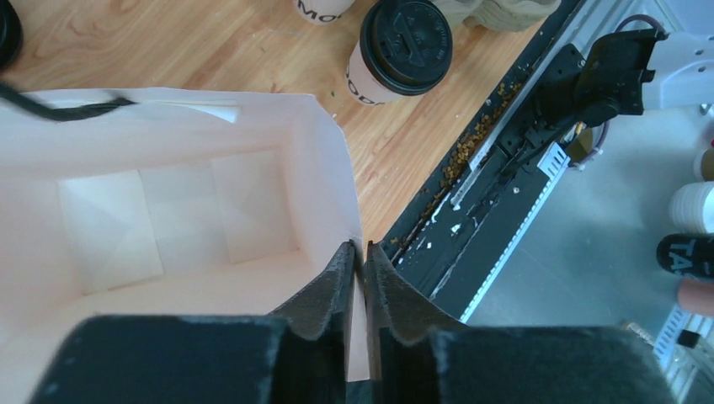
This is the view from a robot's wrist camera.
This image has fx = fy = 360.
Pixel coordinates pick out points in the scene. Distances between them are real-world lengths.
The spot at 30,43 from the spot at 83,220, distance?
16.7 centimeters
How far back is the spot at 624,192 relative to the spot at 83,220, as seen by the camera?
24.7 centimeters
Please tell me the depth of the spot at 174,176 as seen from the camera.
35.6 centimeters
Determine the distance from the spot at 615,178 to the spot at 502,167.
21.9 centimeters
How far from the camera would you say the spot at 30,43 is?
32.6 centimeters
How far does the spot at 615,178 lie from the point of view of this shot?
56.8 centimeters
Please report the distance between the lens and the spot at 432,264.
46.4 centimeters
